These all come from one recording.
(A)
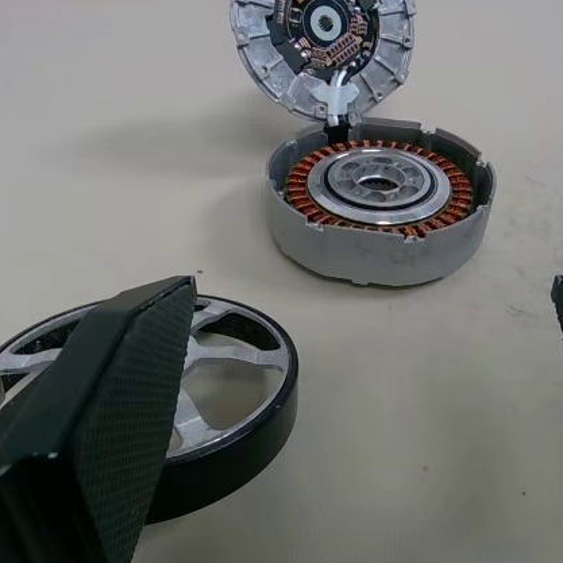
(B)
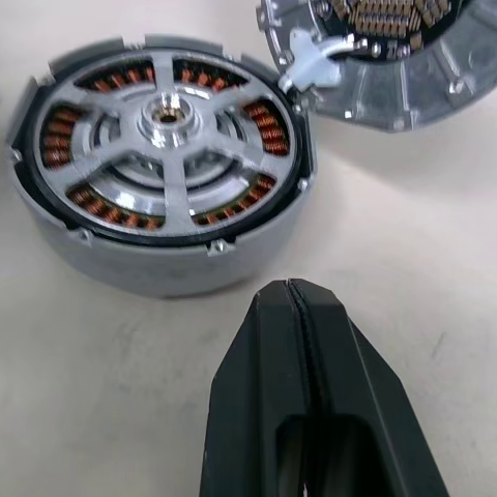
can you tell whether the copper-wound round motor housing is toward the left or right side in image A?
right
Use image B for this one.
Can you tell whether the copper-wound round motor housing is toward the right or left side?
left
